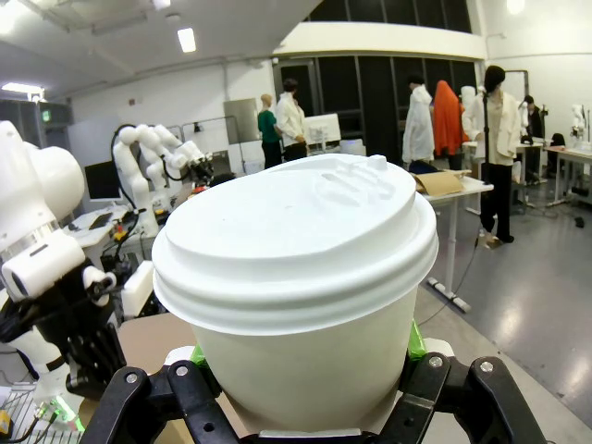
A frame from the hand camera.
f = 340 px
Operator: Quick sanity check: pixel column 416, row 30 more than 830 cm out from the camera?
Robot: No.
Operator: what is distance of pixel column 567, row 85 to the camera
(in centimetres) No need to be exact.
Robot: 366 cm.
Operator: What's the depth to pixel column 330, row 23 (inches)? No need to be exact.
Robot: 216 in.
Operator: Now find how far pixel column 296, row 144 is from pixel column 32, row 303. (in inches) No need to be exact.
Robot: 162 in.
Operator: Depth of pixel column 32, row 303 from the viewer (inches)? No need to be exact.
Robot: 9 in.
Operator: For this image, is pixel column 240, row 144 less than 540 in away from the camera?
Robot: Yes.
